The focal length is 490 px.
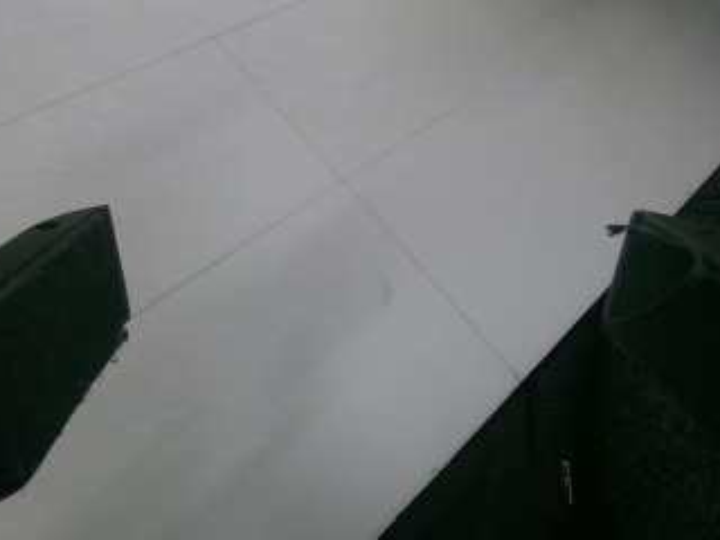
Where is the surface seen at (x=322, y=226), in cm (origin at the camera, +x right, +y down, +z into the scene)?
(-1.5, -1.8, 19.5)

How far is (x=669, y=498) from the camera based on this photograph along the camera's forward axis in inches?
8.23

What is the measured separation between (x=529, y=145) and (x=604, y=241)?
58mm

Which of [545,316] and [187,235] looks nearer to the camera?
[187,235]

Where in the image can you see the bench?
[329,136]

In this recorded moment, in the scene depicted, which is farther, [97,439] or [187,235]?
[187,235]

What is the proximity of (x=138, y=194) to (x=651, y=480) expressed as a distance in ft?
0.799

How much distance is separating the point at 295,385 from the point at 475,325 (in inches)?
2.99

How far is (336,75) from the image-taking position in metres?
0.229

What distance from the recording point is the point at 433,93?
24.0 cm

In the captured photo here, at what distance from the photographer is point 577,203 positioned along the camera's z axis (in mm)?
236

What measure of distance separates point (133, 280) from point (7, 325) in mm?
113

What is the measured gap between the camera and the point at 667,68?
299mm

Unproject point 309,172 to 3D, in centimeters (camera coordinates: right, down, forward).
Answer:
(-2.1, -4.1, 20.3)

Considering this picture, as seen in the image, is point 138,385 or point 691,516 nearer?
point 138,385

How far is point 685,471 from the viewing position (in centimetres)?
20.8

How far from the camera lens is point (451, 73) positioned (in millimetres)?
249

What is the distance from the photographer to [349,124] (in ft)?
0.719
